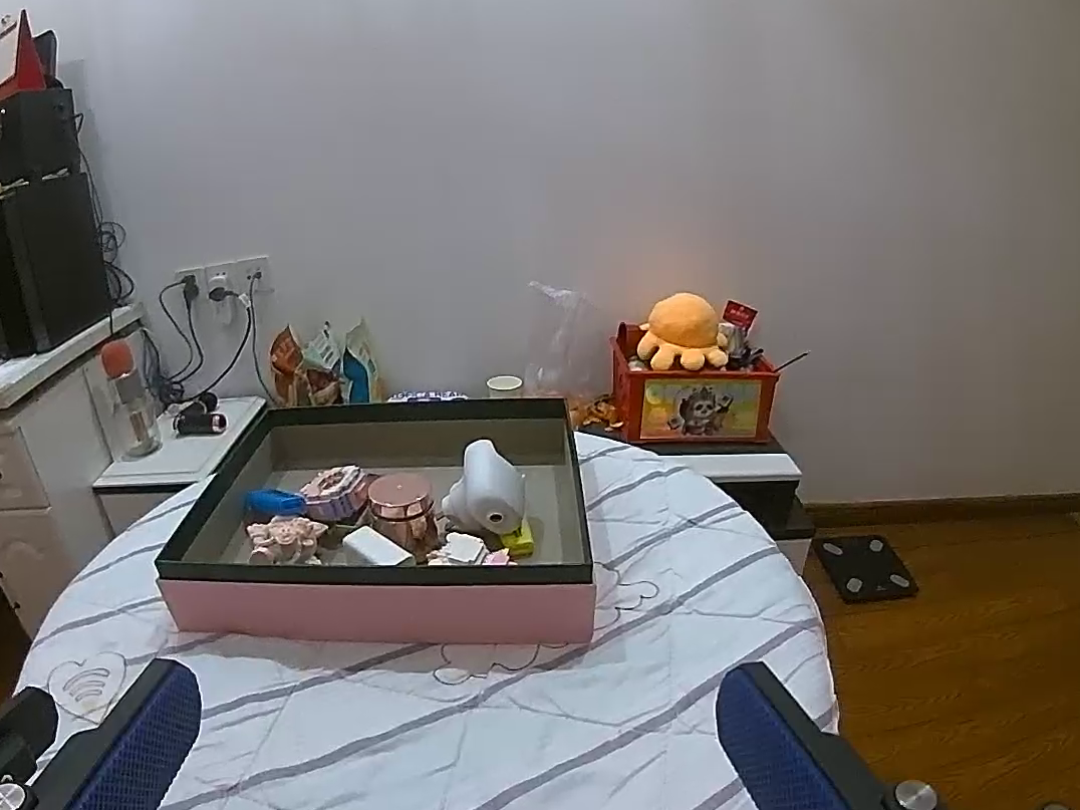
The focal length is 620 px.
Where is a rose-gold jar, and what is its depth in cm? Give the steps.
Location: (401, 499)
Edge pixels: (370, 519), (433, 511)
Span in pixels = √((433 − 370)² + (519 − 511)²) = 64 px
Real span ≈ 4.4 cm
Distance from the camera = focal length × real span / span in pixels = 620 × 4.4 / 64 = 42.6 cm
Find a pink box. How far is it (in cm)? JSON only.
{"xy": [541, 599], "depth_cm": 35.5}
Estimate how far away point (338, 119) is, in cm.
114.1
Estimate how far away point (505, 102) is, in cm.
110.3
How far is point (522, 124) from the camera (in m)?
1.126
